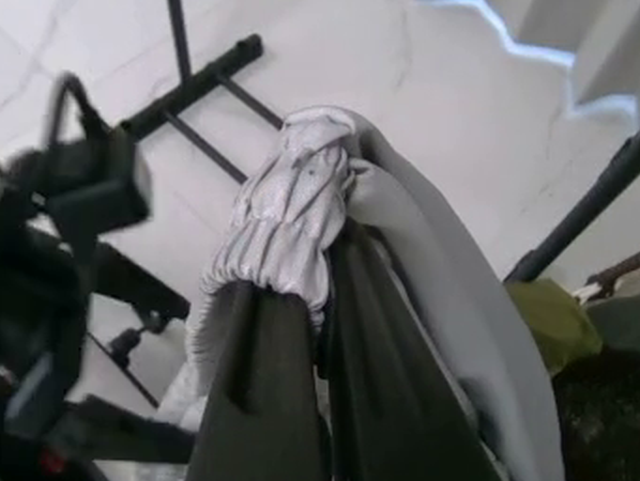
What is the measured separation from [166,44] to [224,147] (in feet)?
1.042

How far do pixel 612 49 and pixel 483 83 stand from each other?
24.4cm

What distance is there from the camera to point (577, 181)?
1.223 meters

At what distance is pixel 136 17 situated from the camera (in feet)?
4.412

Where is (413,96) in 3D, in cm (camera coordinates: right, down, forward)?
(19.2, -29.8, 128.8)

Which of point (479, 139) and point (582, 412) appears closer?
point (582, 412)

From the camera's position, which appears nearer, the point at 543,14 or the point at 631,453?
the point at 631,453

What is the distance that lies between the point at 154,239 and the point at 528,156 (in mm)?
743

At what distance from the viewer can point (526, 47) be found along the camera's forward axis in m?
1.361

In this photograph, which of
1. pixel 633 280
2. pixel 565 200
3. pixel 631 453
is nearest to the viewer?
pixel 633 280

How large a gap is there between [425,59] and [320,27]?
242 millimetres

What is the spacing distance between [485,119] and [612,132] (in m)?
0.257

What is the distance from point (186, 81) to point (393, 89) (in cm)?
43.0

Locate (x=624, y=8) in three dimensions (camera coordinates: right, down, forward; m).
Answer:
(0.548, -0.421, 1.155)

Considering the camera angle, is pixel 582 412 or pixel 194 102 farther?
pixel 194 102

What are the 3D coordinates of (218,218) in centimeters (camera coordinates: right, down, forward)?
(-18.9, -4.0, 111.5)

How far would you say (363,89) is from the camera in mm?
1289

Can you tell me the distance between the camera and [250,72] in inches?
50.65

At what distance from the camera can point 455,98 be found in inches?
50.92

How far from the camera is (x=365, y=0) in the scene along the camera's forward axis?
141.1cm

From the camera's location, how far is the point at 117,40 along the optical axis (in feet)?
4.289

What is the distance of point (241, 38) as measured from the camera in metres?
1.333

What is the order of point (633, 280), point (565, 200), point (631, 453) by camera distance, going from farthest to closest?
point (565, 200)
point (631, 453)
point (633, 280)
